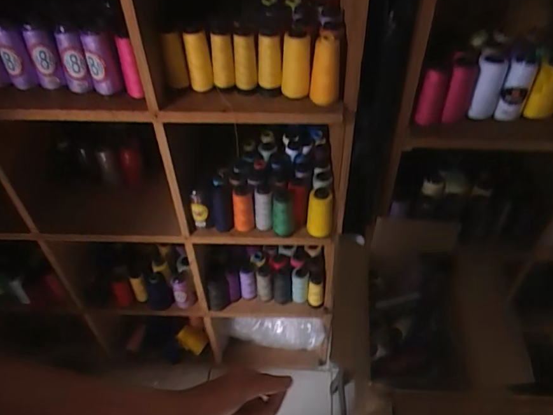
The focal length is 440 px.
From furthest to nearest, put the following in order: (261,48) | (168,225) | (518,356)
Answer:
(168,225) > (518,356) > (261,48)

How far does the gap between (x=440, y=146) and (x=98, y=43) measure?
0.606 m

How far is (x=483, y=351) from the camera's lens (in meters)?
0.825

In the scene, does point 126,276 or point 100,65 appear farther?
point 126,276

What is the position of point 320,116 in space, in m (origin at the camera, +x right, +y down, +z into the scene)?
(0.077, -0.160, 0.769)

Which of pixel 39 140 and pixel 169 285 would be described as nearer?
pixel 39 140

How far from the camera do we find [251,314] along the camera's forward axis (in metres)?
1.209

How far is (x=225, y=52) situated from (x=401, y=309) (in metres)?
0.609

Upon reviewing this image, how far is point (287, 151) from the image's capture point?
1014 mm

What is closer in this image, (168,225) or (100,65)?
(100,65)

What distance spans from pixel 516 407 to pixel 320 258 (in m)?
0.568

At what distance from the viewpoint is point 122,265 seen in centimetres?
116.2

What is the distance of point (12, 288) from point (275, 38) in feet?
3.140

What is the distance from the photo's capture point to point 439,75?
697 millimetres

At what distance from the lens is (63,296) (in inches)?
47.45

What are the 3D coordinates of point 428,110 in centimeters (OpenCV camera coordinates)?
(26.6, -17.0, 76.4)

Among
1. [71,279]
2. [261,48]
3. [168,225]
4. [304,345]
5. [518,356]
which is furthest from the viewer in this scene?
[304,345]

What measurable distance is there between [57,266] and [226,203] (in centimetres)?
47.7

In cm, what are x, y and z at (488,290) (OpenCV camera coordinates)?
(42.1, 16.5, 86.2)

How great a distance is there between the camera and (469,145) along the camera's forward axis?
780 millimetres

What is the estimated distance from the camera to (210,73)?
2.522 feet

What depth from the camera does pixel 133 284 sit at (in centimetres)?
115.2

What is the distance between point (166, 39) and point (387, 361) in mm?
731
